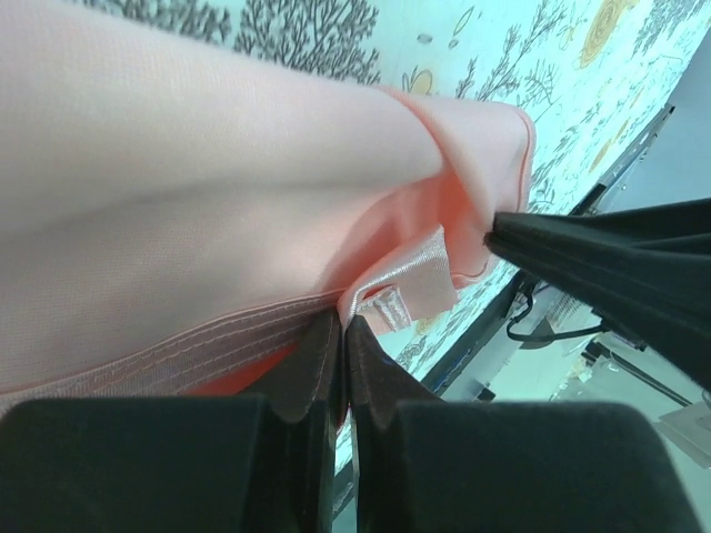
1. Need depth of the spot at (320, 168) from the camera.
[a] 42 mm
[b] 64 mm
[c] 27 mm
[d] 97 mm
d
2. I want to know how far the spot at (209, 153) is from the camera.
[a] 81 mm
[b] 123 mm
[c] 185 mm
a
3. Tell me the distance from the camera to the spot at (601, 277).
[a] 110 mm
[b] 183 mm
a
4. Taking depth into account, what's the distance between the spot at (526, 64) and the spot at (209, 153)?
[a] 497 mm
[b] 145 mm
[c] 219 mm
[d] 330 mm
b
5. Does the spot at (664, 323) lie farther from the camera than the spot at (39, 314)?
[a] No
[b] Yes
b
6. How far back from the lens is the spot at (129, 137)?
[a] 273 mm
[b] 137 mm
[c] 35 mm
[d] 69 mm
d
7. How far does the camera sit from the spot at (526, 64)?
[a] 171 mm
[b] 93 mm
a
